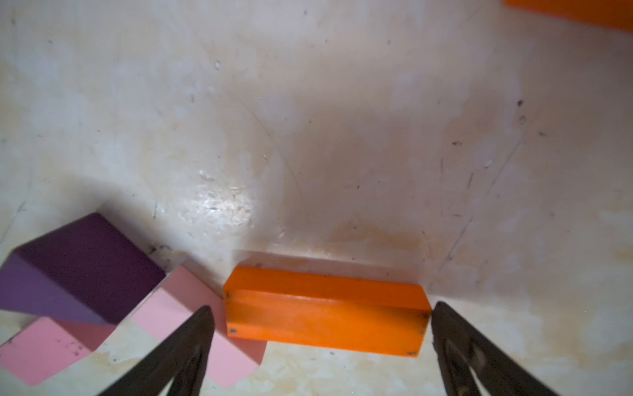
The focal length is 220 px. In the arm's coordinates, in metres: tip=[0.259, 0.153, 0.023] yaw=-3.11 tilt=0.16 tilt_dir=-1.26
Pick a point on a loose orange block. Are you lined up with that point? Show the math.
Loose orange block: pixel (325, 315)
Going straight down, the gripper lands at: (317, 319)
Gap right in the picture ≈ 0.003 m
Gap up in the picture ≈ 0.003 m
Picture right, in the arm's axes = (cos(yaw), sin(yaw)) = (cos(-3.11), sin(-3.11)) = (-1.000, -0.032)
Picture up, in the arm's axes = (-sin(yaw), cos(yaw)) = (0.032, -1.000)
Move = gap right × picture right + gap up × picture up = 0.003 × (-1.000, -0.032) + 0.003 × (0.032, -1.000) = (-0.003, -0.003) m
Goal = tip + move = (0.259, 0.153) + (-0.003, -0.003) = (0.256, 0.150) m
Distance to move = √((-0.003)² + (-0.003)²) = 0.004 m
Lined up (within 0.02 m)? 0.004 < 0.02, so yes
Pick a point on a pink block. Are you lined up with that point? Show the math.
Pink block: pixel (226, 360)
Going straight down, the gripper lands at: (317, 319)
Gap right in the picture ≈ -0.045 m
Gap up in the picture ≈ -0.029 m
Picture right, in the arm's axes = (cos(yaw), sin(yaw)) = (cos(-3.11), sin(-3.11)) = (-1.000, -0.032)
Picture up, in the arm's axes = (-sin(yaw), cos(yaw)) = (0.032, -1.000)
Move = gap right × picture right + gap up × picture up = -0.045 × (-1.000, -0.032) + (-0.029) × (0.032, -1.000) = (0.044, 0.030) m
Goal = tip + move = (0.259, 0.153) + (0.044, 0.030) = (0.303, 0.183) m
Distance to move = √(0.044² + 0.030²) = 0.053 m
Lined up (within 0.02 m)? 0.053 ≥ 0.02, so no
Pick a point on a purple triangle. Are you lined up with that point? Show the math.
Purple triangle: pixel (78, 267)
Going straight down, the gripper lands at: (317, 319)
Gap right in the picture ≈ -0.095 m
Gap up in the picture ≈ 0.025 m
Picture right, in the arm's axes = (cos(yaw), sin(yaw)) = (cos(-3.11), sin(-3.11)) = (-1.000, -0.032)
Picture up, in the arm's axes = (-sin(yaw), cos(yaw)) = (0.032, -1.000)
Move = gap right × picture right + gap up × picture up = -0.095 × (-1.000, -0.032) + 0.025 × (0.032, -1.000) = (0.096, -0.022) m
Goal = tip + move = (0.259, 0.153) + (0.096, -0.022) = (0.355, 0.131) m
Distance to move = √(0.096² + (-0.022)²) = 0.098 m
Lined up (within 0.02 m)? 0.098 ≥ 0.02, so no
